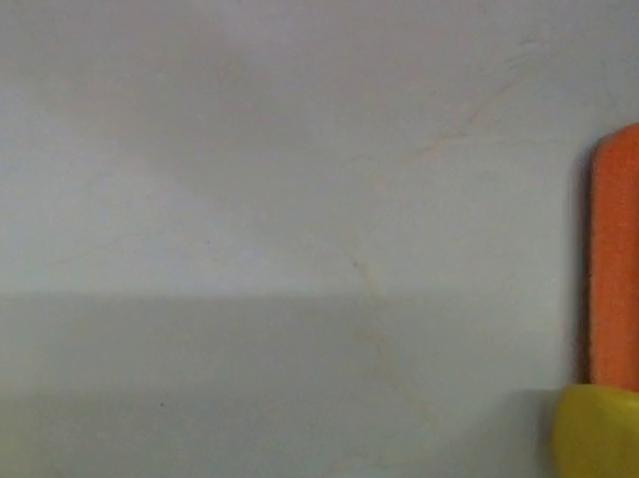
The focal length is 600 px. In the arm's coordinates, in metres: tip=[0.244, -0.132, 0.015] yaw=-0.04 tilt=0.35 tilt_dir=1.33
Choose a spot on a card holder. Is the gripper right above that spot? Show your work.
Card holder: pixel (629, 274)
Where the gripper would land: (252, 415)
Gap right in the image ≈ 0.060 m
Gap up in the image ≈ 0.021 m
Image right, in the arm's axes = (cos(yaw), sin(yaw)) = (cos(-0.04), sin(-0.04)) = (0.999, -0.040)
Image up, in the arm's axes = (-sin(yaw), cos(yaw)) = (0.040, 0.999)
Move = gap right * image right + gap up * image up = 0.060 * (0.999, -0.040) + 0.021 * (0.040, 0.999) = (0.061, 0.019) m
New position = tip + move = (0.244, -0.132) + (0.061, 0.019) = (0.305, -0.113) m
Distance to move = sqrt(0.061^2 + 0.019^2) = 0.064 m
Lined up (within 0.02 m)? 0.064 >= 0.02, so no
